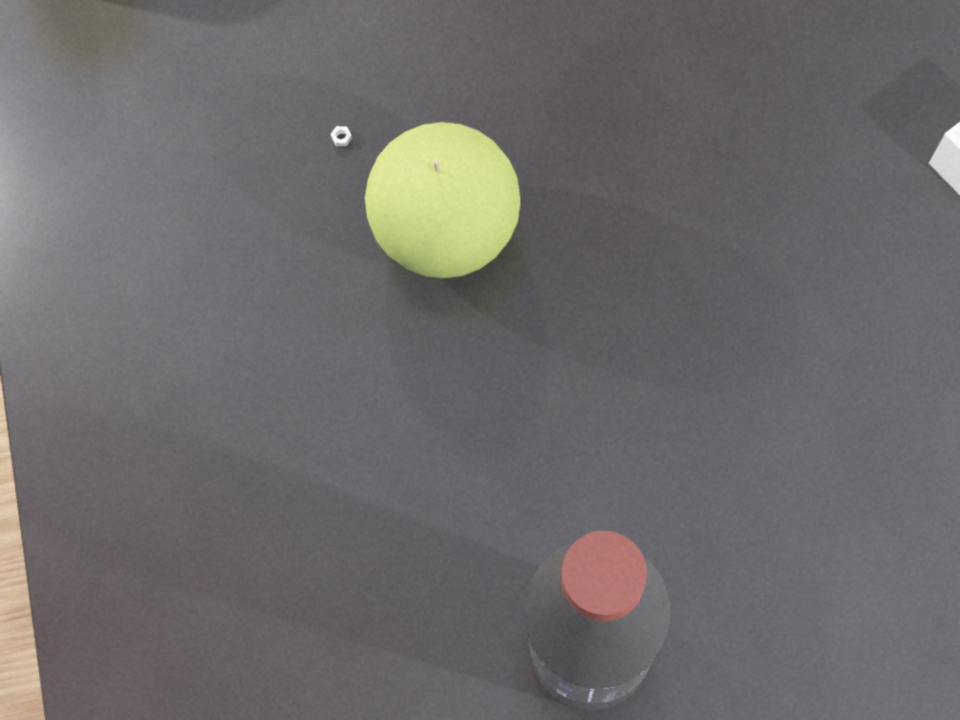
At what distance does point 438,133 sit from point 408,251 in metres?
0.063

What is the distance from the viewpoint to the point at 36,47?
0.865m

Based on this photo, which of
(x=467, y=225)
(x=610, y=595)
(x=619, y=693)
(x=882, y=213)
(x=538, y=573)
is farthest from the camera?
(x=882, y=213)

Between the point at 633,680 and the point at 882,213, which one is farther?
the point at 882,213

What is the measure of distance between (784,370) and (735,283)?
5.5 cm

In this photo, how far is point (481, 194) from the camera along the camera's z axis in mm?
747

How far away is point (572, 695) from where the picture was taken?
0.676 m

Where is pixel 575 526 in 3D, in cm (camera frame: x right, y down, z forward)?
(4.9, 8.6, 76.3)

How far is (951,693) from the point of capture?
728 millimetres

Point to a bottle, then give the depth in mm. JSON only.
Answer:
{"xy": [596, 620], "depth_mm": 535}

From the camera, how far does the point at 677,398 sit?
78.1 cm

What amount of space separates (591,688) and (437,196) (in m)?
0.260

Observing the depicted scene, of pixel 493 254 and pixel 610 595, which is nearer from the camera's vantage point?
pixel 610 595

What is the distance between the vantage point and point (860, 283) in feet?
2.609

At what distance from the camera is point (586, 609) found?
20.47 inches

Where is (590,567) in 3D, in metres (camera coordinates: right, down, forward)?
(0.039, 0.074, 0.524)

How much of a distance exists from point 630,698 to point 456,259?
23.8 centimetres

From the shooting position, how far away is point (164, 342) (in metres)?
0.805
